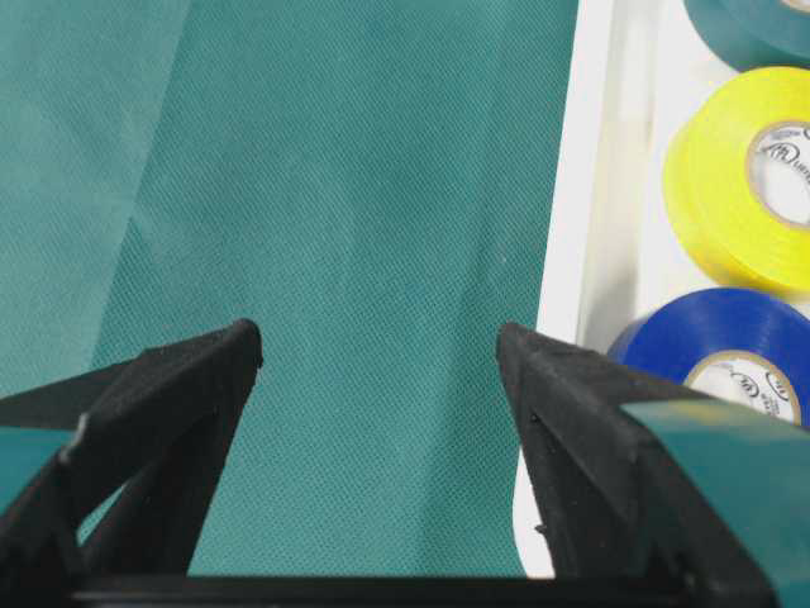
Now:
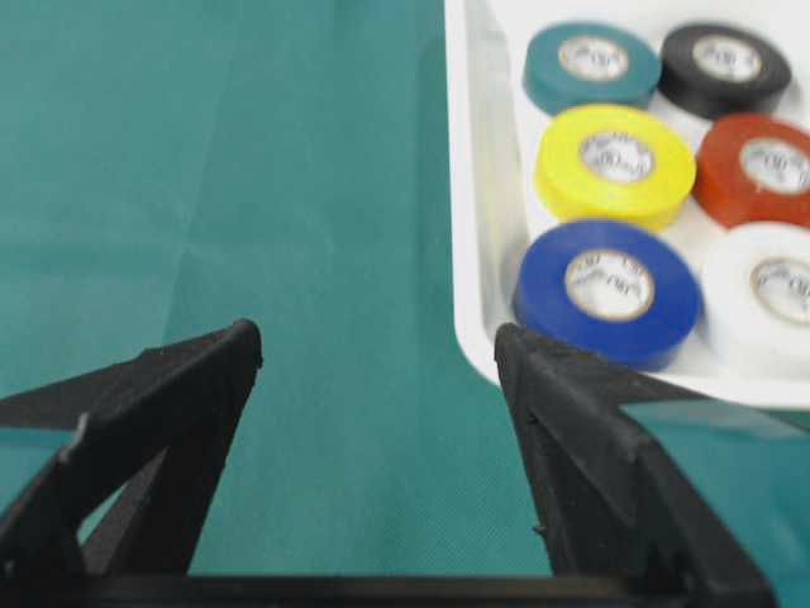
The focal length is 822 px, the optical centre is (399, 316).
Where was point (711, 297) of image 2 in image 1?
out of view
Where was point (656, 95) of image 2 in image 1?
out of view
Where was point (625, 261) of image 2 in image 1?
[771, 375]
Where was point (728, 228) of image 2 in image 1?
out of view
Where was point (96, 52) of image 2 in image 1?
out of view
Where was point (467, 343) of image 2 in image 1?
[524, 542]
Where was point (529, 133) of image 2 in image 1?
[672, 77]
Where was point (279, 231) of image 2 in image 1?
[276, 204]
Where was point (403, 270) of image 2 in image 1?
[447, 303]
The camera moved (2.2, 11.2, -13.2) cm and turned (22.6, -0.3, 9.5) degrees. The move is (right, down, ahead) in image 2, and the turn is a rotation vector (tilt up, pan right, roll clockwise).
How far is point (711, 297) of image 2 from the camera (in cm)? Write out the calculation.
Match in image 1: out of view, so can't triangulate
Depth ≈ 34.1 cm
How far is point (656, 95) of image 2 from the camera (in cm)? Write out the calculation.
Match in image 1: out of view, so can't triangulate
Depth ≈ 44.6 cm
